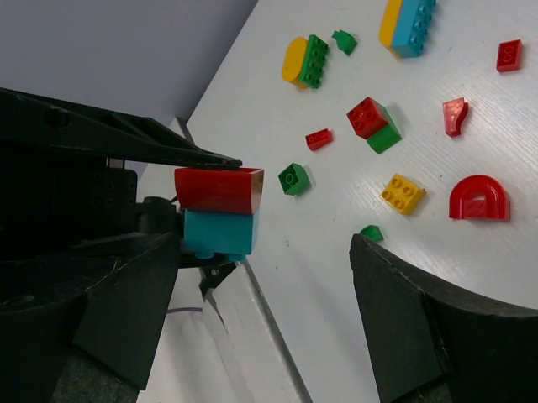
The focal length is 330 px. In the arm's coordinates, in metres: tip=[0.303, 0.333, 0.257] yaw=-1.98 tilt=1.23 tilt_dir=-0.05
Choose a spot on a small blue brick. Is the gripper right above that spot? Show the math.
Small blue brick: at (415, 17)
Where the gripper would land: (449, 256)
Offset right in the image ~ 0.004 m
Offset up in the image ~ 0.246 m
Image right, in the arm's axes = (cos(yaw), sin(yaw)) = (cos(-1.98), sin(-1.98)) = (-0.398, -0.917)
Image up, in the arm's axes = (-sin(yaw), cos(yaw)) = (0.917, -0.398)
Move = offset right * image right + offset up * image up = 0.004 * (-0.398, -0.917) + 0.246 * (0.917, -0.398) = (0.224, -0.102) m
Target = tip + move = (0.303, 0.333) + (0.224, -0.102) = (0.527, 0.231) m
Length of the move = sqrt(0.224**2 + (-0.102)**2) = 0.246 m
Lined up (within 0.02 m)? 0.246 >= 0.02, so no
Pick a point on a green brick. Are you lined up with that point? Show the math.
Green brick: at (294, 180)
Where the gripper would land: (449, 256)
Offset right in the image ~ -0.180 m
Offset up in the image ~ 0.107 m
Image right, in the arm's axes = (cos(yaw), sin(yaw)) = (cos(-1.98), sin(-1.98)) = (-0.398, -0.917)
Image up, in the arm's axes = (-sin(yaw), cos(yaw)) = (0.917, -0.398)
Move = offset right * image right + offset up * image up = -0.180 * (-0.398, -0.917) + 0.107 * (0.917, -0.398) = (0.170, 0.122) m
Target = tip + move = (0.303, 0.333) + (0.170, 0.122) = (0.473, 0.455) m
Length of the move = sqrt(0.170**2 + 0.122**2) = 0.209 m
Lined up (within 0.02 m)? 0.209 >= 0.02, so no
